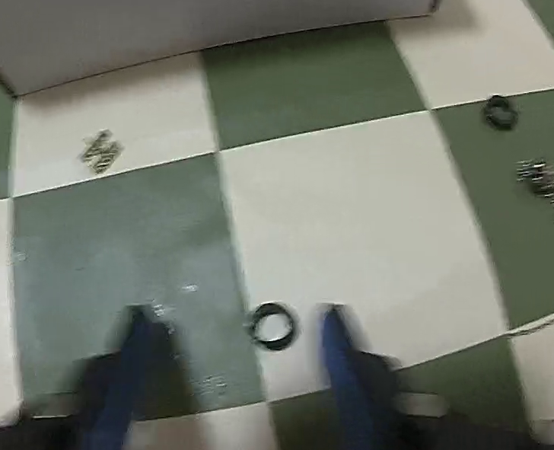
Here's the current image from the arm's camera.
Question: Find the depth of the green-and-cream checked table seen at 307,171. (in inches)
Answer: 5.9 in

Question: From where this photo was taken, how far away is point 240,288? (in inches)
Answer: 5.4 in

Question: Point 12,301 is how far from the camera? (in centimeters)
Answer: 13.4 cm

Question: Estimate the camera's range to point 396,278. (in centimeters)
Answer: 13.7 cm

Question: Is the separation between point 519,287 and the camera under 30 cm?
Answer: yes

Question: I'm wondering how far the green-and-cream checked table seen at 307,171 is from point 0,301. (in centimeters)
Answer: 11.1 cm

